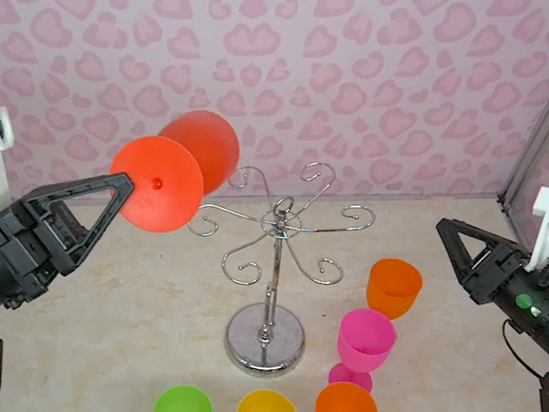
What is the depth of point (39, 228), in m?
0.43
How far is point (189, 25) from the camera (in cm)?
96.4
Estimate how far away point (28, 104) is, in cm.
106.9
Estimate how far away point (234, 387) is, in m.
0.95
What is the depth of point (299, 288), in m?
1.07
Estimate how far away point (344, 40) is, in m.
0.98
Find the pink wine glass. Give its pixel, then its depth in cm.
(366, 339), 87.6 cm
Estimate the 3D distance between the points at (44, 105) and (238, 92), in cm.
38.0
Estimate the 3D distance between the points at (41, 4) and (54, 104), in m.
0.20
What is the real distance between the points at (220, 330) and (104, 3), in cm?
61.0
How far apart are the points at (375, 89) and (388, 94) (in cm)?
3.0
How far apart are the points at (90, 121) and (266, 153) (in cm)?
36.8
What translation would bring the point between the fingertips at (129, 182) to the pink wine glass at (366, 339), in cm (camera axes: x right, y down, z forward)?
30.5, 20.0, 44.8
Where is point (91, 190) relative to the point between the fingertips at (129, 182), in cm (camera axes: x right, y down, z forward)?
-2.8, 0.7, -0.7
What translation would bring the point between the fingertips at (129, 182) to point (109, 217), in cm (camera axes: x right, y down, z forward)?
-1.6, 2.8, -0.1
